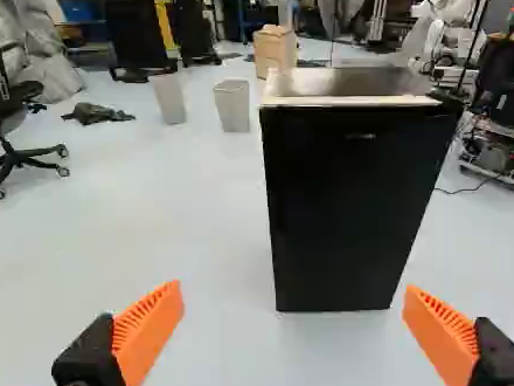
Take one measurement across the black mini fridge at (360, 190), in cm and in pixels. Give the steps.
True size ~ 45.2 cm
Edge pixels: (266, 190), (432, 190)
Size in the image = 432 - 266 = 166 px
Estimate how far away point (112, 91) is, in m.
3.603
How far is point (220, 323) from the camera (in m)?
1.075
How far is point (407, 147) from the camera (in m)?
0.681
